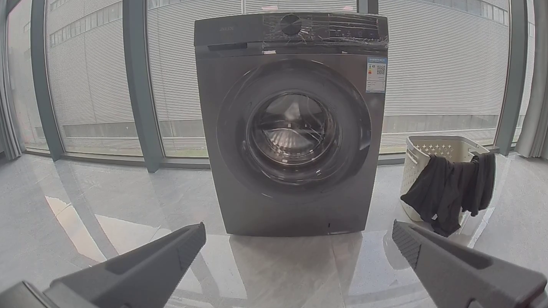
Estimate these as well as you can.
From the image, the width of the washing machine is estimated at 0.573 metres.
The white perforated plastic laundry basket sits 0.871 metres from the camera.
